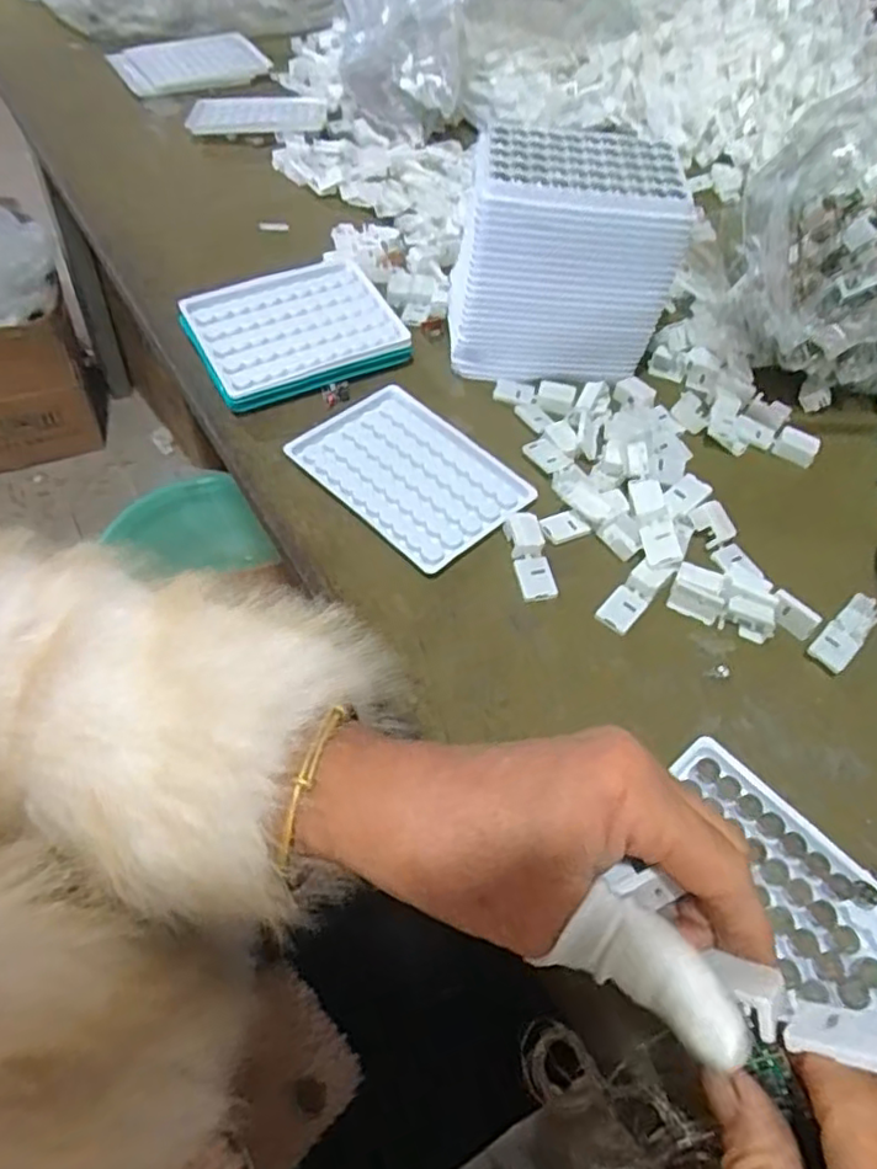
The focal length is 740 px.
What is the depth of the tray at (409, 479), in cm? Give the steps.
Endpoints: (283, 449), (537, 495)
Physical size: about 15.8 cm
Apparent size = sqrt((537 - 283)^2 + (495 - 449)^2) = 258 px
Distance from the camera = focal length * physical size / apparent size = 740 * 15.8 / 258 = 45.3 cm
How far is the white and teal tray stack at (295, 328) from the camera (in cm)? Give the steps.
Endpoints: (202, 359), (388, 303)
Physical size: about 13.3 cm
Apparent size = sqrt((388 - 202)^2 + (359 - 303)^2) = 194 px
Distance from the camera = focal length * physical size / apparent size = 740 * 13.3 / 194 = 50.7 cm
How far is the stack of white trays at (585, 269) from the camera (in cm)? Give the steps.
Endpoints: (571, 129), (571, 381)
Physical size: about 16.6 cm
Apparent size = 381 - 129 = 252 px
Distance from the camera = focal length * physical size / apparent size = 740 * 16.6 / 252 = 48.7 cm
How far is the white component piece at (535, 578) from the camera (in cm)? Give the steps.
Endpoints: (528, 554), (543, 600)
Physical size: about 2.7 cm
Apparent size = sqrt((543 - 528)^2 + (600 - 554)^2) = 48 px
Distance from the camera = focal length * physical size / apparent size = 740 * 2.7 / 48 = 41.6 cm
